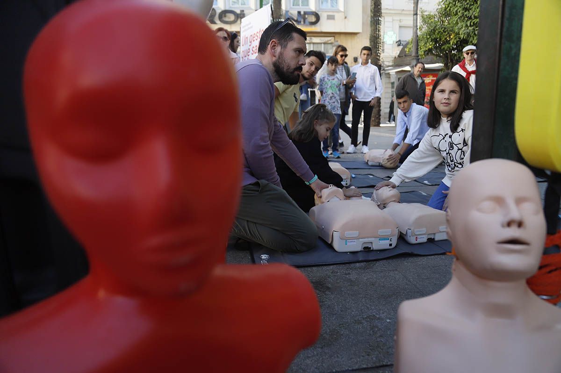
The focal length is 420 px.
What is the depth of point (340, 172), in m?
4.922
